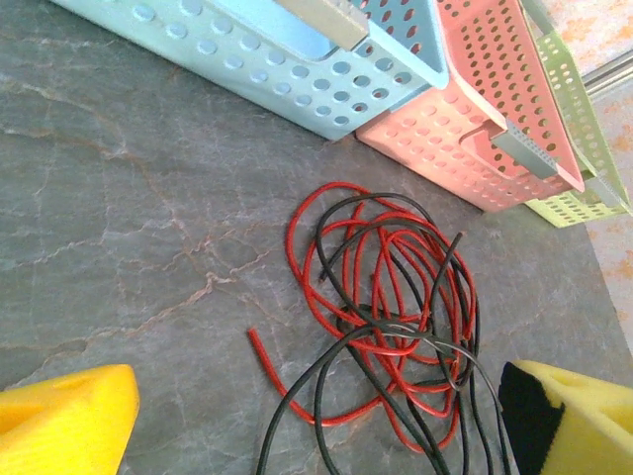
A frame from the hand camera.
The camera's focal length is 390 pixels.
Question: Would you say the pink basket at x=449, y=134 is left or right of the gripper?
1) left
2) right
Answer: 2

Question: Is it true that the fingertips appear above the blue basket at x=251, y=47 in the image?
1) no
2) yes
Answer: 1

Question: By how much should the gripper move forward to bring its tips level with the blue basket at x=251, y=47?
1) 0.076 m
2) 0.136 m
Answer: 2

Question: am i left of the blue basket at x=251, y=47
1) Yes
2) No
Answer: 2

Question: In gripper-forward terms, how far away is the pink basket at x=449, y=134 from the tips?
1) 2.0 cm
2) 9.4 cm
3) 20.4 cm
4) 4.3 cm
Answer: 3

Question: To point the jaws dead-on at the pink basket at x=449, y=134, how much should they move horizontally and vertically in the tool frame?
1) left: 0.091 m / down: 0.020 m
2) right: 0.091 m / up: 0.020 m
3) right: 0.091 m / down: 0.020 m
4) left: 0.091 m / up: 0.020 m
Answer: 2

